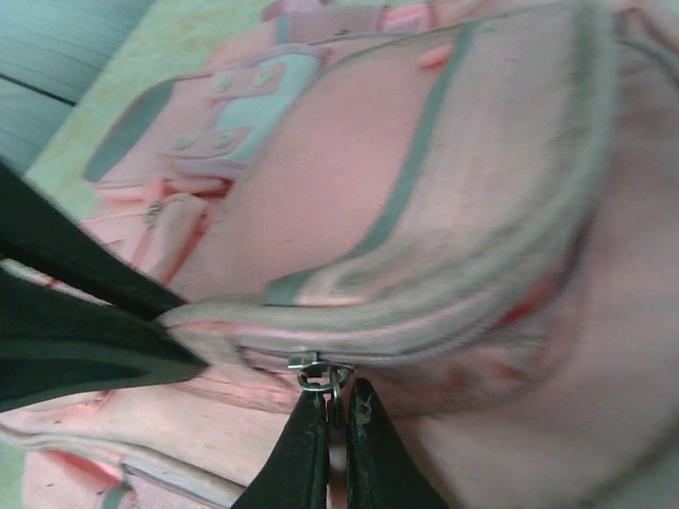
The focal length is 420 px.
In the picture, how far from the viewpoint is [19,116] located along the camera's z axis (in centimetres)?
56.3

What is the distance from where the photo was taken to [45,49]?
0.567m

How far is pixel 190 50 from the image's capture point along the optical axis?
19.13 inches

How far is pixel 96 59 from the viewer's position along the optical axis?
1.972 ft

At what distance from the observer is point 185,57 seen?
483 mm

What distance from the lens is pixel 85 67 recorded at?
23.45 inches

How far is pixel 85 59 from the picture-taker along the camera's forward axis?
0.594m

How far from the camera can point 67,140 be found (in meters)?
0.521

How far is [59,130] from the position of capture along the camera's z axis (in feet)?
1.766
